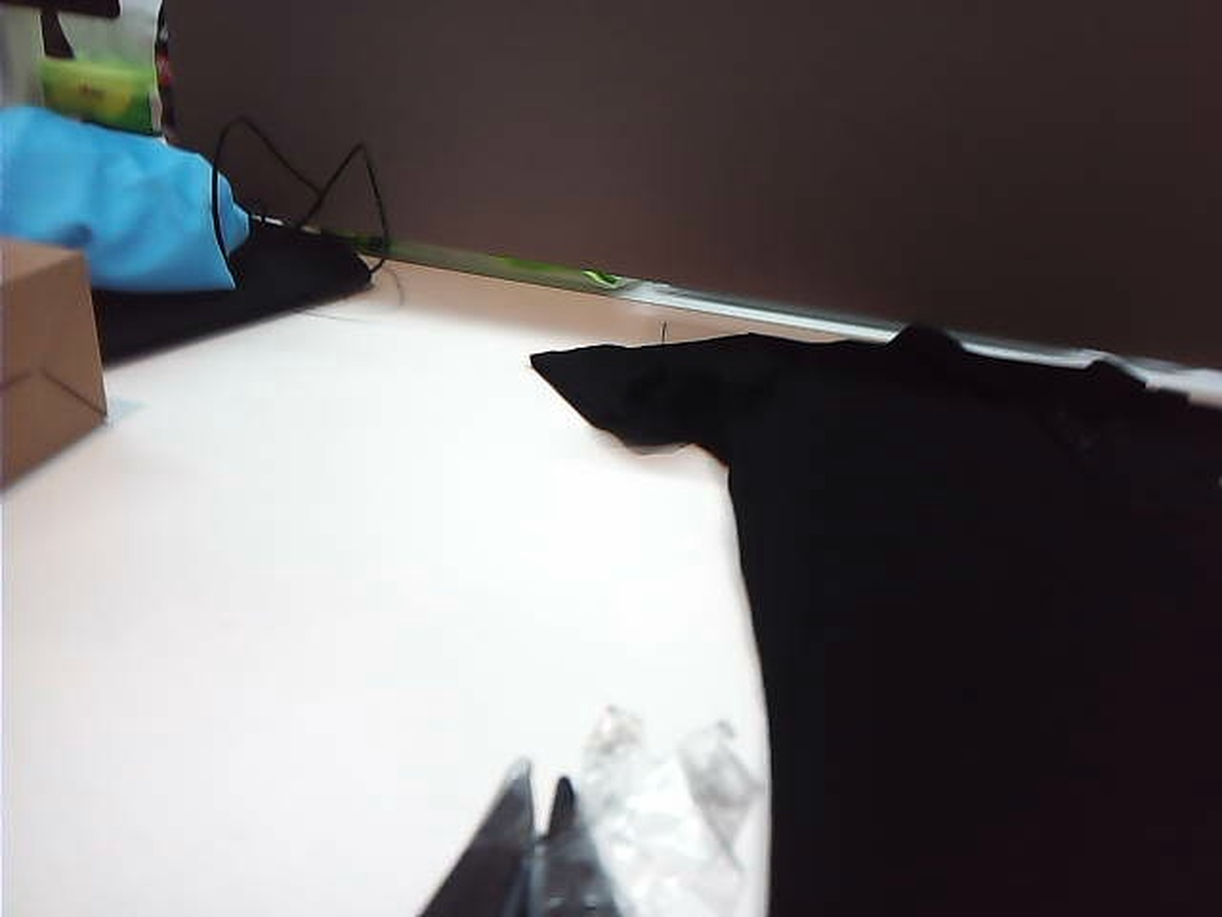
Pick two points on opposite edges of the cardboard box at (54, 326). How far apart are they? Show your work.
True size ≈ 9.9 cm
Edge pixels: (54, 247), (54, 455)
Size in the image = 455 - 247 = 208 px
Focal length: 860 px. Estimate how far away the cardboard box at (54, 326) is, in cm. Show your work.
Distance = focal length × true size / size in the image = 860 × 9.9 / 208 = 40.9 cm
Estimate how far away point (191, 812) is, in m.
0.264
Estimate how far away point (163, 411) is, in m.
0.473
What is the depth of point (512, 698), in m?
0.324
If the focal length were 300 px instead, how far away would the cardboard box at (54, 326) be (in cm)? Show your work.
Distance = focal length × true size / size in the image = 300 × 9.9 / 208 = 14.3 cm
